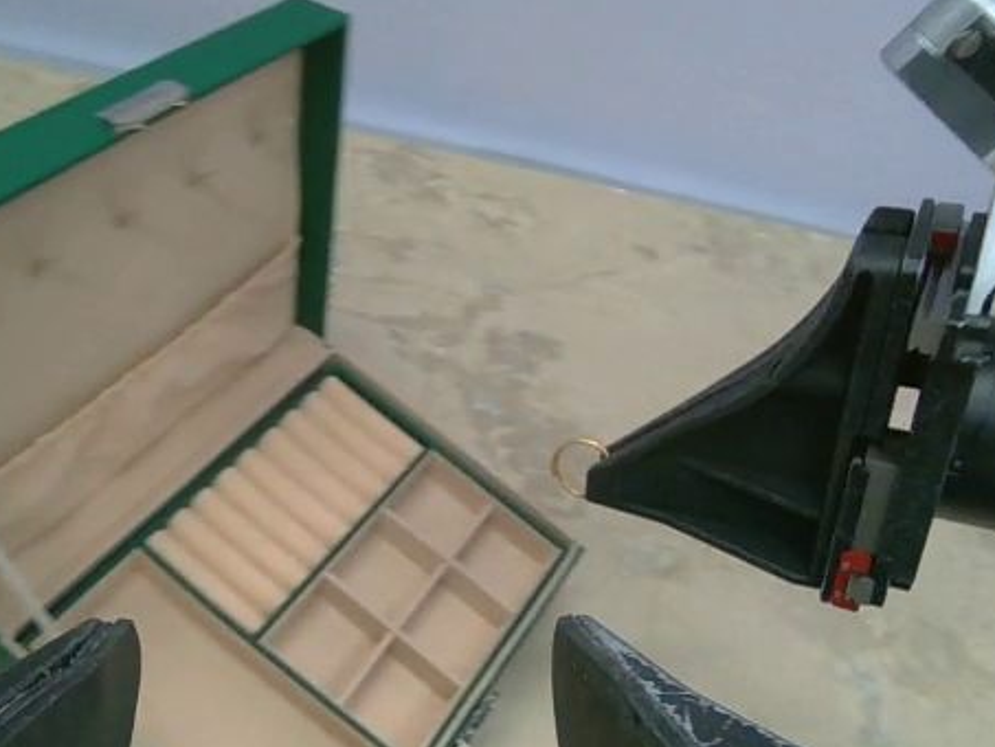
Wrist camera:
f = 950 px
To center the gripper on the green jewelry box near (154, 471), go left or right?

left

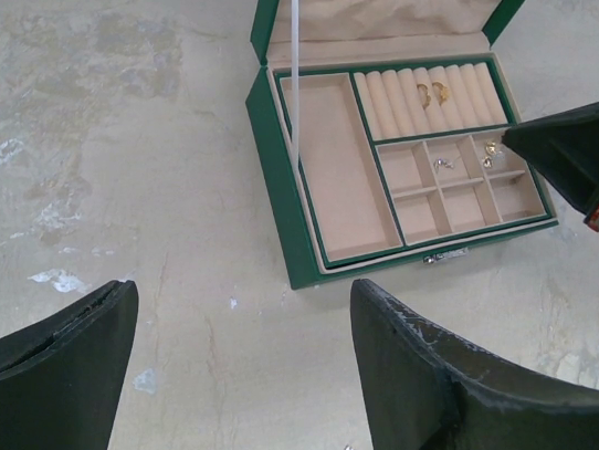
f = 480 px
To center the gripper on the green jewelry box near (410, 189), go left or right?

right

